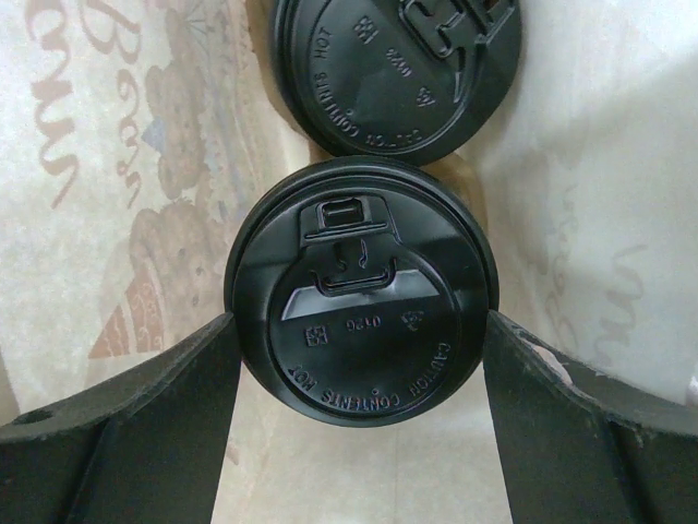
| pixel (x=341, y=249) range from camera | 0.137 m. |
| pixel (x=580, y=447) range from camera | 0.078 m. |
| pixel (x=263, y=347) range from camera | 0.144 m. |
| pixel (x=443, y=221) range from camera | 0.136 m. |
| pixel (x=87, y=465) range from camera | 0.065 m. |
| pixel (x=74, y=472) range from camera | 0.062 m. |
